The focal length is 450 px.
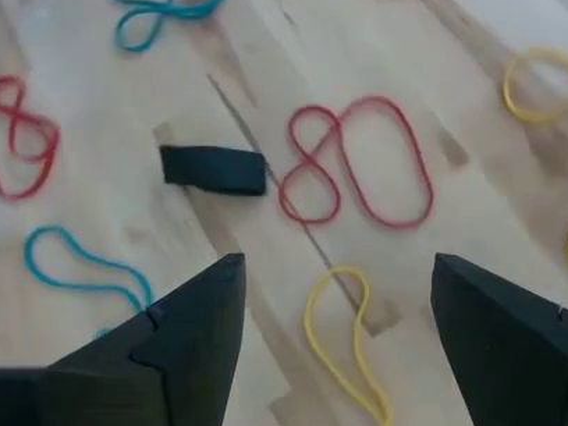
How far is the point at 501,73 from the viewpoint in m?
0.222

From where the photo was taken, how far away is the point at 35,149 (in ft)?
0.871

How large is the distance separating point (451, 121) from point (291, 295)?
11.7 centimetres

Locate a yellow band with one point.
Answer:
[345,334]

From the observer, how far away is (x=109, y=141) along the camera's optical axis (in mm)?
257

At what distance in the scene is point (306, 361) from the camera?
0.212m

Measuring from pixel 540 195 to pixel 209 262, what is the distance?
0.536 feet

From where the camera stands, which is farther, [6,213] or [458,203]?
[6,213]

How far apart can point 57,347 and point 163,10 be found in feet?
0.643

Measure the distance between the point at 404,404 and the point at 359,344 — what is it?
0.032 meters

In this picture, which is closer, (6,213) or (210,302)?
(210,302)

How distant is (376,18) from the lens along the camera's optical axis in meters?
0.242

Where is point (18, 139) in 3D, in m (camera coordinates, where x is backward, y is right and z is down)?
(-0.269, -0.155, -0.043)

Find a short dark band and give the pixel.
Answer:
(213,169)

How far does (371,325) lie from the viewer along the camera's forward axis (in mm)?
210

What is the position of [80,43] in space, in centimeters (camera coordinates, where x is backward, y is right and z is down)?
(-27.6, -12.3, -10.3)

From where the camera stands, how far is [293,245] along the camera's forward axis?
225mm

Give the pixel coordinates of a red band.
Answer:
[358,162]

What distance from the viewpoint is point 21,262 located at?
9.91 inches

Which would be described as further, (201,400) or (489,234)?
(489,234)
